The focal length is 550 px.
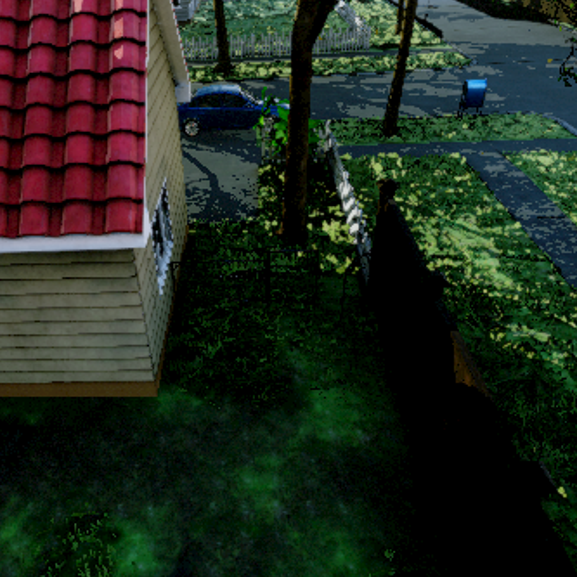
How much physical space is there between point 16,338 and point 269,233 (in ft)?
23.6

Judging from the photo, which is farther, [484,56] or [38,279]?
[484,56]

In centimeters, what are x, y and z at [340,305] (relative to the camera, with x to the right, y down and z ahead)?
(94, 37, 1119)

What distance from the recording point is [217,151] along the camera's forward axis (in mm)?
18890

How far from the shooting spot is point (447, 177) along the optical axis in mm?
16576

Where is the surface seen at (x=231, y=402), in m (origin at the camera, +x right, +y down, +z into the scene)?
(-0.96, 1.85, 8.78)

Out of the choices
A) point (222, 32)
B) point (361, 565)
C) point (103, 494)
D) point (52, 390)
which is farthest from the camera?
point (222, 32)

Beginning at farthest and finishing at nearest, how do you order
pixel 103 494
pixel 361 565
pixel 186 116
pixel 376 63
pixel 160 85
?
pixel 376 63 → pixel 186 116 → pixel 160 85 → pixel 103 494 → pixel 361 565

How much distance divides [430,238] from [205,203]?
5.86 meters

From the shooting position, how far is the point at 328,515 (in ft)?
23.2

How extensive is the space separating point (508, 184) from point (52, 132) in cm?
1300

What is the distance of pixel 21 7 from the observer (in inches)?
288

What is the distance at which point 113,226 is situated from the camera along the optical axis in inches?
260

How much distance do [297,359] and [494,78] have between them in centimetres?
2096

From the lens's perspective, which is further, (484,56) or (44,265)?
(484,56)

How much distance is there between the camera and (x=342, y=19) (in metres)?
38.6

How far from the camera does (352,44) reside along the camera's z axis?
30.9 metres

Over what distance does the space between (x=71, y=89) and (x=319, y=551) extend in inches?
259

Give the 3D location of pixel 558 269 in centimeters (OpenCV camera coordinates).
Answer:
(543, -33, 1246)

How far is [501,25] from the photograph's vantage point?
3612cm

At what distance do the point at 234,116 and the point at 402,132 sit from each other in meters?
5.81

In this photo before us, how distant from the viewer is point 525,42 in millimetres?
31907

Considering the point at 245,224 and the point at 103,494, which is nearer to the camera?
the point at 103,494
